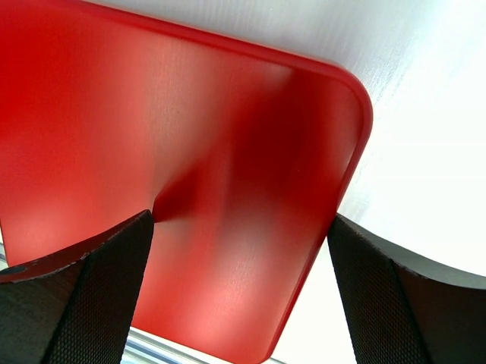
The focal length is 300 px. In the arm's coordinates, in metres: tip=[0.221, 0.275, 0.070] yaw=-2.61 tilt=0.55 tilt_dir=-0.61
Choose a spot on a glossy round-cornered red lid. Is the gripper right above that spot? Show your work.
Glossy round-cornered red lid: pixel (132, 113)
Going straight down, the gripper lands at: (238, 217)
Offset right in the picture ≈ -0.048 m
Offset up in the picture ≈ 0.050 m
Picture right, in the arm's axes = (cos(yaw), sin(yaw)) = (cos(-2.61), sin(-2.61)) = (-0.862, -0.507)
Picture up, in the arm's axes = (-sin(yaw), cos(yaw)) = (0.507, -0.862)
Move = offset right · picture right + offset up · picture up = -0.048 · (-0.862, -0.507) + 0.050 · (0.507, -0.862) = (0.067, -0.019) m
New position = tip + move = (0.221, 0.275) + (0.067, -0.019) = (0.288, 0.256) m
Distance to move = √(0.067² + (-0.019)²) = 0.070 m
Lined up (within 0.02 m)? 0.070 ≥ 0.02, so no
